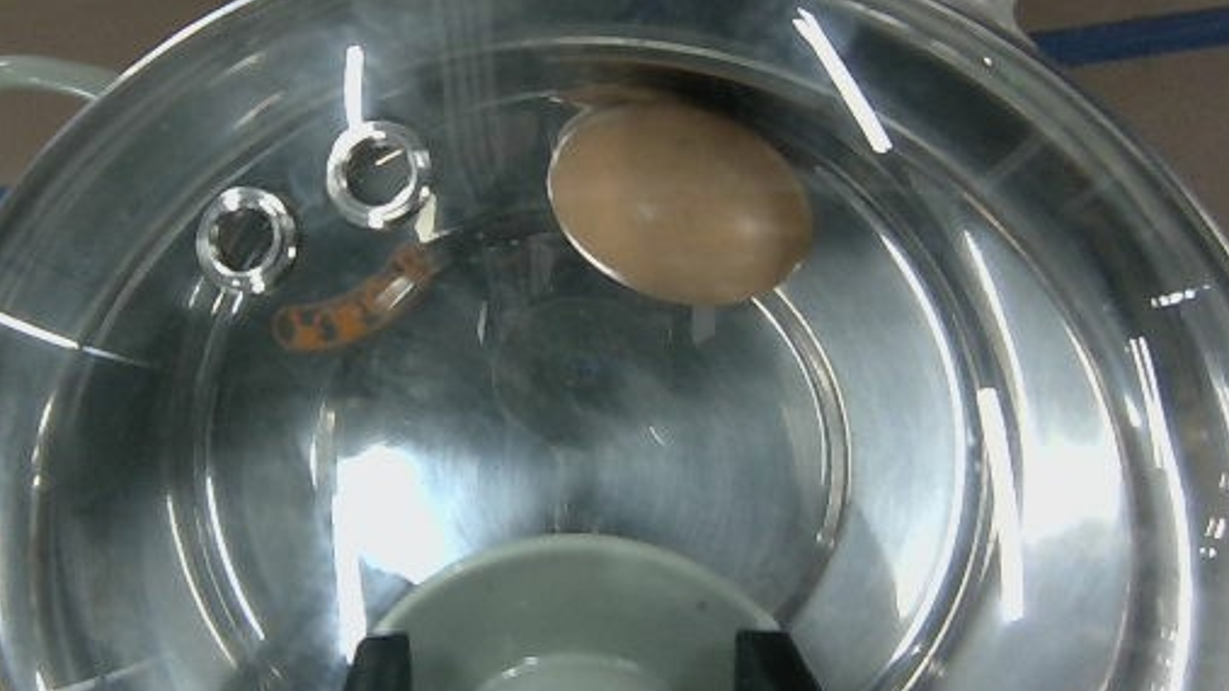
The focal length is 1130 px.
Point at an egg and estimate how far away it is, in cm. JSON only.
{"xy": [667, 192], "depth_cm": 23.5}
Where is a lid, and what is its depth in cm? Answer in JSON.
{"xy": [410, 277], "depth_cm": 27.1}
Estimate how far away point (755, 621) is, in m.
0.153
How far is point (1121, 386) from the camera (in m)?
0.200
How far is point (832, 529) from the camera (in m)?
0.281
